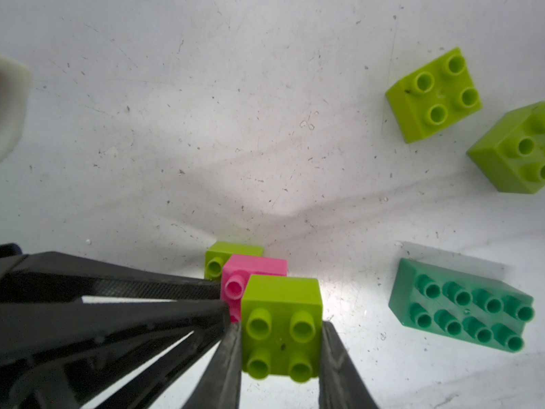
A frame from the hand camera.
distance the dark green rectangle at (459, 304) and the pink brick at (253, 269)
Measure in mm.

109mm

Would the dark green rectangle at (459, 304) be more than 300mm from the camera in this shot?

no

Tell me the distance from the viewpoint to the lime brick at (282, 319). Measure in mm.

87mm

